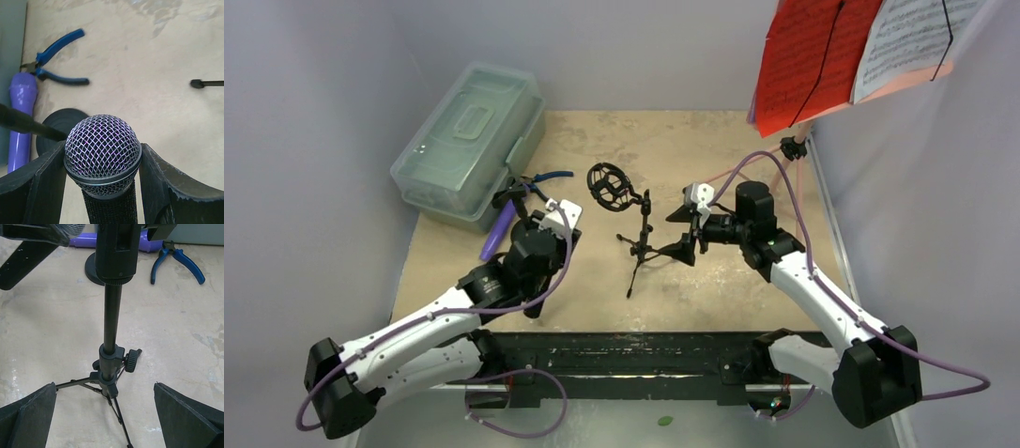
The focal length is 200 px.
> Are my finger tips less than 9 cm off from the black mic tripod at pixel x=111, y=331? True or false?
True.
